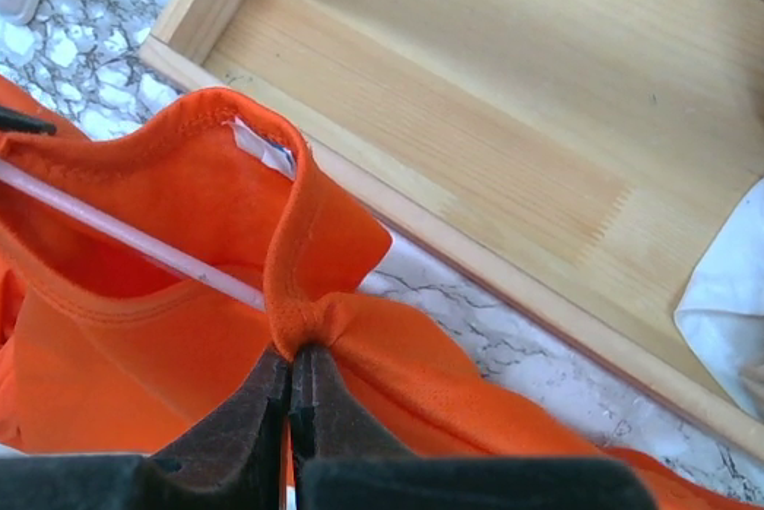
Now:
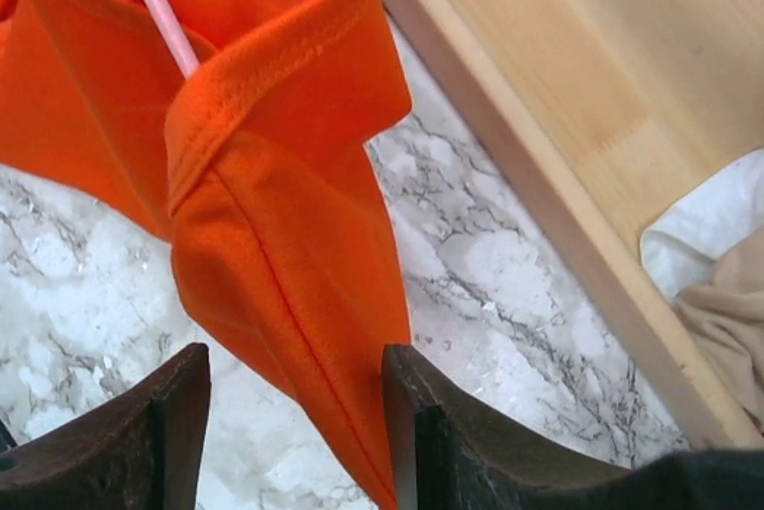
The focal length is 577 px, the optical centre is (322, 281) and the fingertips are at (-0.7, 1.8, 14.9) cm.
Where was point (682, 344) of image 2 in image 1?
out of view
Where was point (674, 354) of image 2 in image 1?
[760, 454]
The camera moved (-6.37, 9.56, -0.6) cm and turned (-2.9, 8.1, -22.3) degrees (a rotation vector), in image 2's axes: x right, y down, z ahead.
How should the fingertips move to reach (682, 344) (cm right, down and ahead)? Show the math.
Match in image 1: out of view, so can't triangulate
Depth by eye ≈ 30.8 cm
Right of the camera ≈ 19.5 cm
Down from the camera ≈ 3.4 cm
From the fingertips = (right, down, depth) − fingertips = (19.5, 3.4, 30.8) − (-0.7, 1.8, 14.9) = (20.2, 1.6, 15.9) cm
If I closed now, would that point be between the fingertips? no
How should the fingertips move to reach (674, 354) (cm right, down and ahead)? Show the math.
Match in image 1: (760, 454)
Lens distortion: small
Corrected for the turn = (760, 454) rotated by (2.9, -8.1, 22.3) degrees = (558, 534)
Disparity in y = 534 − 354 = 180 px
Pixels from centre = 534 − 281 = 253 px
Depth = (focal length × move down − pixels from centre × move ahead) ÷ disparity = (577 × 9.56 − 253 × (-0.6)) ÷ 180 = (5516.12 − (-151.8)) ÷ 180 = 5667.92 ÷ 180 = 31.5 cm
Right of the camera ≈ 19.4 cm
Down from the camera ≈ 4.0 cm
From the fingertips = (right, down, depth) − fingertips = (19.4, 4.0, 31.5) − (-0.7, 1.8, 14.9) = (20.1, 2.2, 16.6) cm
If I closed now, would that point be between the fingertips? no
